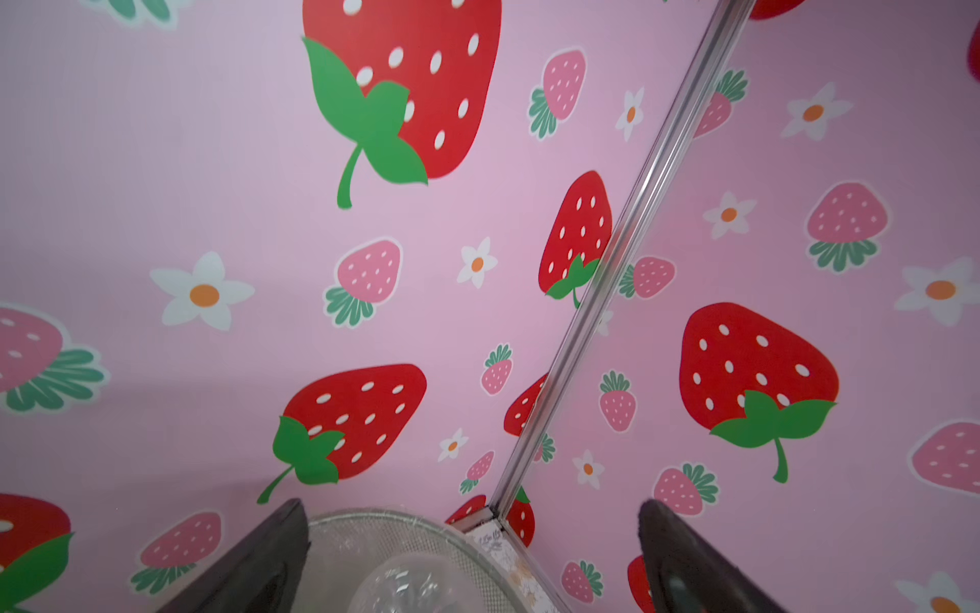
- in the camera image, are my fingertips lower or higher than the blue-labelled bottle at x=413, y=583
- In the camera image, the fingertips appear higher than the blue-labelled bottle at x=413, y=583.
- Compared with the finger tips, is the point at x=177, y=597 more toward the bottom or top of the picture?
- The point at x=177, y=597 is closer to the bottom edge than the finger tips.
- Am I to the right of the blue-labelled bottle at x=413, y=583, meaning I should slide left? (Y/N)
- Y
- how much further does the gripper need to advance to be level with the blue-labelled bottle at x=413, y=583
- About 0.110 m, forward only.
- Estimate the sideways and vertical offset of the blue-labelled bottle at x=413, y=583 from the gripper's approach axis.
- The gripper should go 0.052 m to the left and 0.234 m down.
